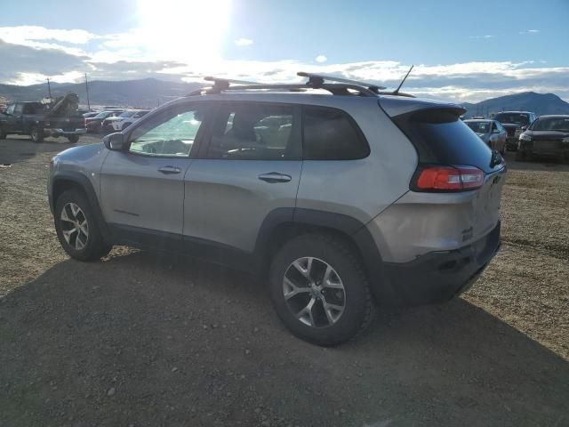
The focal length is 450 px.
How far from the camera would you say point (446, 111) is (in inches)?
120

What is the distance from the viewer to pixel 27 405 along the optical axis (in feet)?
8.20

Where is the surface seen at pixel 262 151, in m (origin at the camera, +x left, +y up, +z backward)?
(0.16, 0.46, -3.34)

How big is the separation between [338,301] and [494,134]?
49.5ft

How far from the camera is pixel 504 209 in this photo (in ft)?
24.9

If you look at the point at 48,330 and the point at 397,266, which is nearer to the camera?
the point at 397,266

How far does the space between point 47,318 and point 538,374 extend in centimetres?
350

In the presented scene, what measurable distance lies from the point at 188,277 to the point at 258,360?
62.3 inches

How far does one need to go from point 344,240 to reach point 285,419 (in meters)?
1.15

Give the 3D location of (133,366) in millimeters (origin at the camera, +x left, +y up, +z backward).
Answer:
(958, -975, -2859)

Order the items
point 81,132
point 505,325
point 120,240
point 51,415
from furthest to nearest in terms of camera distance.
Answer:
point 81,132
point 120,240
point 505,325
point 51,415

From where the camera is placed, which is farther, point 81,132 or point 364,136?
point 81,132

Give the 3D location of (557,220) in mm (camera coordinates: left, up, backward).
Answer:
(-4194, -102, -6902)

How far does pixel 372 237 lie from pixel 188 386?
1.43 meters

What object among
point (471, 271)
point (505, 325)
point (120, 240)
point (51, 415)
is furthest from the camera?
point (120, 240)

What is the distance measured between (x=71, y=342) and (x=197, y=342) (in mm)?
874

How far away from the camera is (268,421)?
2418 millimetres

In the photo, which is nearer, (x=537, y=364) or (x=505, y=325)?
(x=537, y=364)

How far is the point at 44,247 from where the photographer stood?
5.12 meters

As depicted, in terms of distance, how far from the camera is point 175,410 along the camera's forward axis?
2480 mm

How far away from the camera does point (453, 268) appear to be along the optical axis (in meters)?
2.75

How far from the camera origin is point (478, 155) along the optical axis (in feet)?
10.0

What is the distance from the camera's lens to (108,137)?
166 inches
